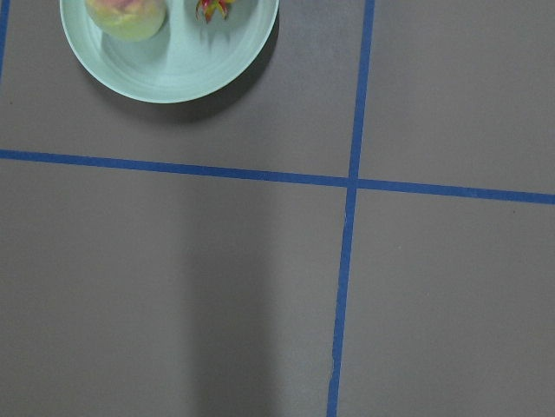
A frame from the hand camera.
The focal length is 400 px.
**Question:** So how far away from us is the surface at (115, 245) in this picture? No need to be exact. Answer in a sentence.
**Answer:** I'd estimate 434 millimetres.

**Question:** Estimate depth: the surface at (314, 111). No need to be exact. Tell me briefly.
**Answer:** About 422 millimetres.

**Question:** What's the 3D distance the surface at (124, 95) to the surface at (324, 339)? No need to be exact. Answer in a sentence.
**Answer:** That's roughly 325 millimetres.

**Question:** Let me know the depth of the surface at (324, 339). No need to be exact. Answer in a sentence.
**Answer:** That's 421 millimetres.

